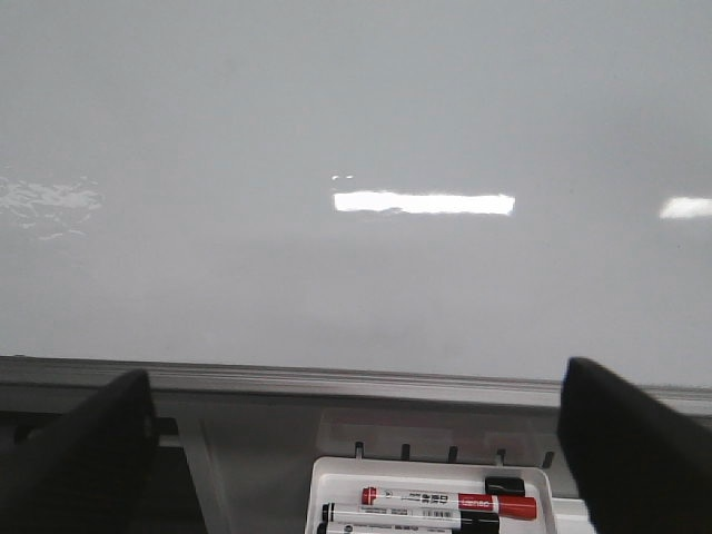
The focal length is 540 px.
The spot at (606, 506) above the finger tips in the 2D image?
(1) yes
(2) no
2
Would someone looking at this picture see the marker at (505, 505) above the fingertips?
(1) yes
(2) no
2
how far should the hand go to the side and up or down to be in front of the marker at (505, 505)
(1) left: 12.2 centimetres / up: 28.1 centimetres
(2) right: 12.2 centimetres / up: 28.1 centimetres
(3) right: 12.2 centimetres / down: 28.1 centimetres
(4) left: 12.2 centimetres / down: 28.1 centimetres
3
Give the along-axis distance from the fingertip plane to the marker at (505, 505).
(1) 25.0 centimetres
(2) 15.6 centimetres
1
